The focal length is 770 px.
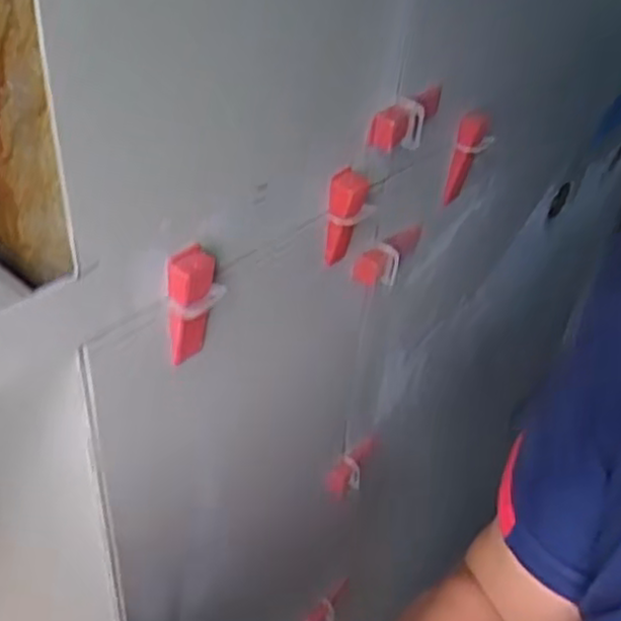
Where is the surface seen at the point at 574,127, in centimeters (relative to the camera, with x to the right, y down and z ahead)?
(26.9, -18.7, 78.6)

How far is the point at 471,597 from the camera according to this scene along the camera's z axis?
1.339 feet

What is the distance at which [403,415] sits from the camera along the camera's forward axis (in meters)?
0.767

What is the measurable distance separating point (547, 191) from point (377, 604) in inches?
19.74

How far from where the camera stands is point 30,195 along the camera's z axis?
398 mm

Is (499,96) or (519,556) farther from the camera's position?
(499,96)

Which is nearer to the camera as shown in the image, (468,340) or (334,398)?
(334,398)

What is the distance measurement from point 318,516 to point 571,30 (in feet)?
1.670

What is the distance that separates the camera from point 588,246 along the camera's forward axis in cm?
96.3

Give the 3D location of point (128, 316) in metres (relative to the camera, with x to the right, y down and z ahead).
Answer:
(-0.092, 0.003, 0.387)

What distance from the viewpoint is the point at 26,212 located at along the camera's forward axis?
0.411 m

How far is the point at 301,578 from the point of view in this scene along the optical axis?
79.2cm

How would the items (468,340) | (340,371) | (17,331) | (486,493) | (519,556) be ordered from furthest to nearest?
(486,493), (468,340), (340,371), (519,556), (17,331)

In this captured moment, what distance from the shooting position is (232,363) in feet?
2.103

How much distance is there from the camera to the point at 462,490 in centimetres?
91.0

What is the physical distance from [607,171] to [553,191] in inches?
6.51

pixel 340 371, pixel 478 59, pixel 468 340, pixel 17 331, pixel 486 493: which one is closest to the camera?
pixel 17 331

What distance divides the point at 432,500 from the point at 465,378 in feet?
0.503

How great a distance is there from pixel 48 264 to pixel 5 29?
5.14 inches

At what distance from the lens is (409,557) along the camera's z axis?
2.927 feet

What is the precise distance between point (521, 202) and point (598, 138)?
175mm

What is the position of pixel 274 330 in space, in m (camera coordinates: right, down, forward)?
(-0.030, 0.017, 0.639)

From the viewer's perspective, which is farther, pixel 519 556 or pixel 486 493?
pixel 486 493
